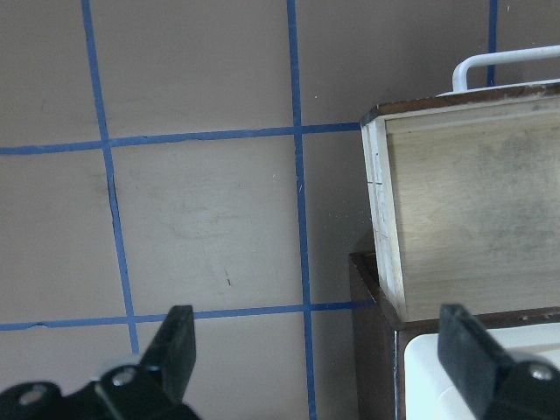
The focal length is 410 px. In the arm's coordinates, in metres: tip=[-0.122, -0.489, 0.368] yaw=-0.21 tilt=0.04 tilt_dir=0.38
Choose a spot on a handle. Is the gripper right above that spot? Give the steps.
Handle: at (539, 52)
Where the gripper would land: (293, 185)
Offset right in the image ~ 0.217 m
Offset up in the image ~ 0.133 m
Image right, in the arm's axes = (cos(yaw), sin(yaw)) = (cos(-0.21), sin(-0.21)) = (0.978, -0.208)
Image up, in the arm's axes = (-sin(yaw), cos(yaw)) = (0.208, 0.978)
Move = offset right * image right + offset up * image up = 0.217 * (0.978, -0.208) + 0.133 * (0.208, 0.978) = (0.240, 0.085) m
Goal = tip + move = (-0.122, -0.489) + (0.240, 0.085) = (0.118, -0.404) m
Length of the move = sqrt(0.240**2 + 0.085**2) = 0.255 m
Lined up (within 0.02 m)? 0.255 >= 0.02, so no
